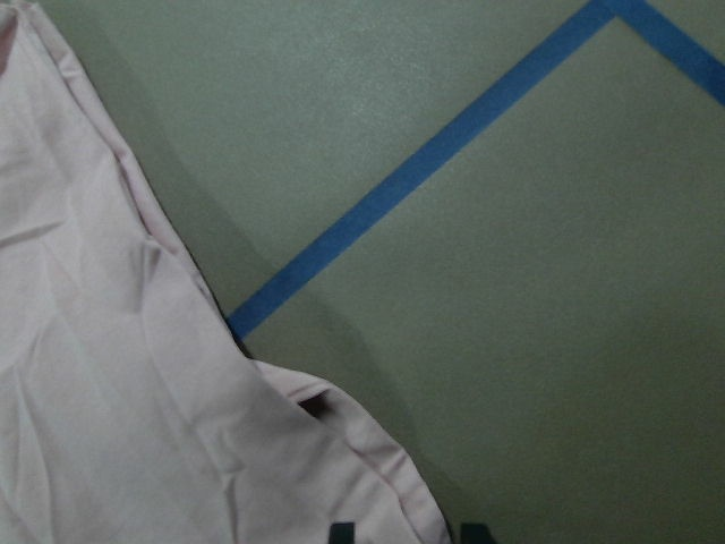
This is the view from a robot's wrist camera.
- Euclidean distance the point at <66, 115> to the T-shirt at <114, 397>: 12 cm
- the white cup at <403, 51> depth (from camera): No white cup in this image
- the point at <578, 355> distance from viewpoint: 16 cm
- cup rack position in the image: Not in this picture
